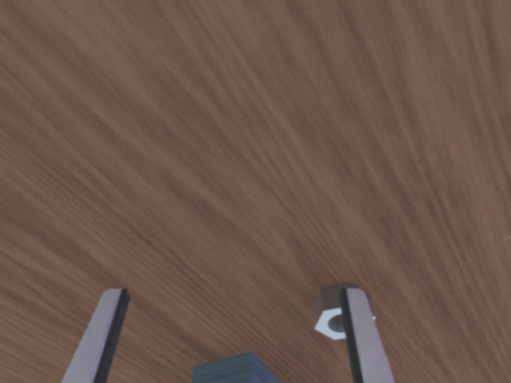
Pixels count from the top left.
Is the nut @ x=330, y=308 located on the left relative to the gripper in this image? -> No
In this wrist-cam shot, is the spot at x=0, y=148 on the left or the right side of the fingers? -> Left
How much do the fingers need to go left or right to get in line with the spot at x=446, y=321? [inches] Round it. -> Right 3 in
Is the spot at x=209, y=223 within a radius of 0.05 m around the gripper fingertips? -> Yes
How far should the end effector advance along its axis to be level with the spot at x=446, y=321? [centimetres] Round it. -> About 1 cm
